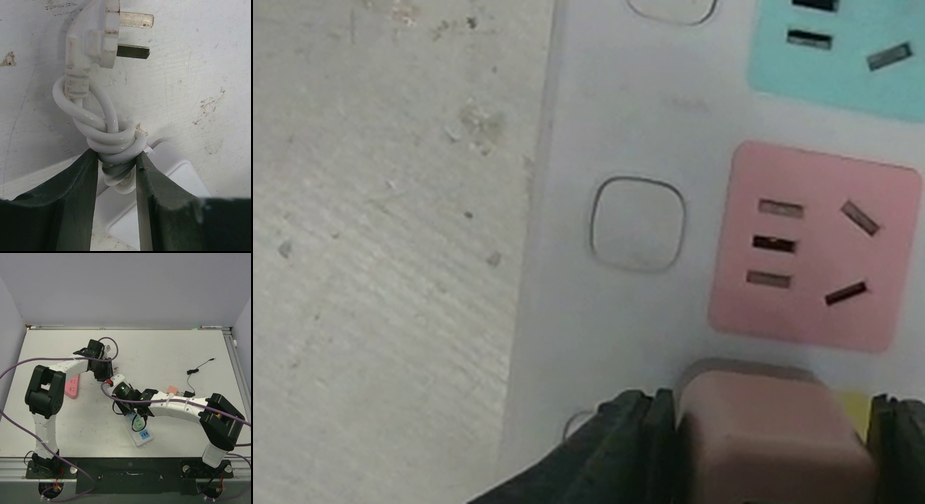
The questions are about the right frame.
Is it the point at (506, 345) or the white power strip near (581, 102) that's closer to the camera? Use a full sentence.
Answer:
Depth-wise, of the point at (506, 345) and the white power strip near (581, 102), the nearer is the white power strip near (581, 102).
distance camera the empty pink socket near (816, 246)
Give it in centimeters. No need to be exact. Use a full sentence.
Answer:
Along the camera's viewing axis, the empty pink socket near (816, 246) is 16 centimeters out.
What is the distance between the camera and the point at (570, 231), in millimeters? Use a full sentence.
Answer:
Looking through the camera, the point at (570, 231) is about 166 millimeters away.
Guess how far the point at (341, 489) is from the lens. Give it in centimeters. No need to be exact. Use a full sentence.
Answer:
The distance from the camera to the point at (341, 489) is 21 centimeters.
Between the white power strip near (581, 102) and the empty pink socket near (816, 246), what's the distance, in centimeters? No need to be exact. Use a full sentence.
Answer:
The distance from the white power strip near (581, 102) to the empty pink socket near (816, 246) is 5 centimeters.
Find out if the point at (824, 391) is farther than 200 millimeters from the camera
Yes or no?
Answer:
no
